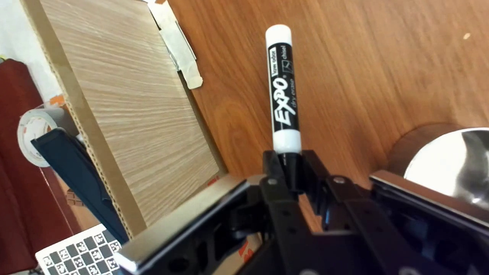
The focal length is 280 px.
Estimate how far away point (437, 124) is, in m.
0.27
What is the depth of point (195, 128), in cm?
32.4
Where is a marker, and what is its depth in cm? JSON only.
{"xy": [285, 132], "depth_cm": 17.4}
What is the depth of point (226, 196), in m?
0.12
